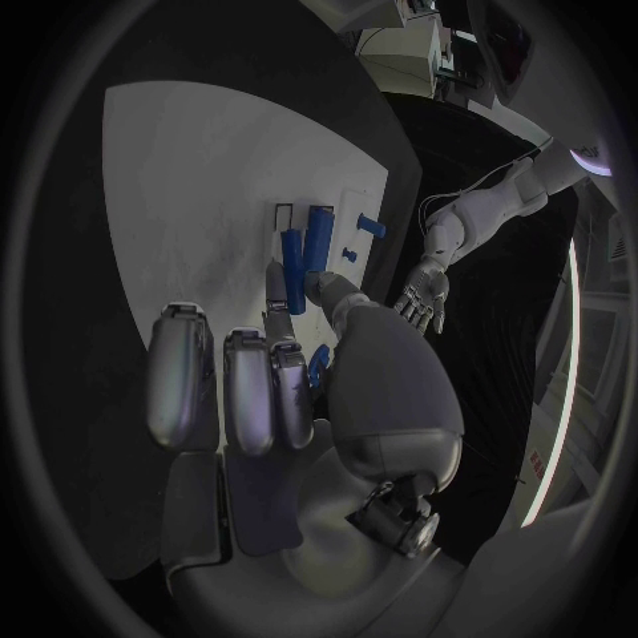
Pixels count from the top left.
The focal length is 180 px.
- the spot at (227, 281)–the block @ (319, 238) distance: 9.6 centimetres
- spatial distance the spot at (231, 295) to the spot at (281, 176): 9.9 centimetres
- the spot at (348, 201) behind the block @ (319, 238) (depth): 5.8 centimetres
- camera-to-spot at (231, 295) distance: 15.4 centimetres
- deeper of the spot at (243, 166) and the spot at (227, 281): the spot at (227, 281)
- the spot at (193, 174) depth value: 8.7 centimetres
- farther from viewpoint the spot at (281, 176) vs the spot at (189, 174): the spot at (281, 176)
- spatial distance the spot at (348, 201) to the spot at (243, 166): 16.5 centimetres
